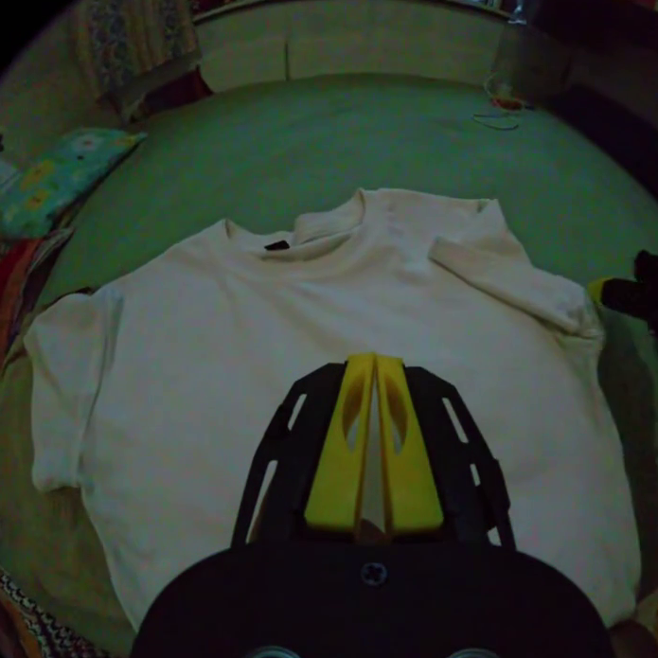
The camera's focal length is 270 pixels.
Q: what is distance of the surface at (584, 259) to the camera
Measure in centimetres.
A: 38.3
Q: The surface at (509, 308) or the surface at (491, 209): which one is nearer the camera?
A: surface at (509, 308)
Q: Next: the surface at (193, 345) or the surface at (351, 187), which is closer to the camera?
A: surface at (193, 345)
Q: How far does the surface at (364, 221) lie from the point of view of this shot? Measure in centimetres.
A: 44.1
Q: Give the depth of the surface at (275, 340) relative to the camera. Measure in centimetres.
A: 37.3
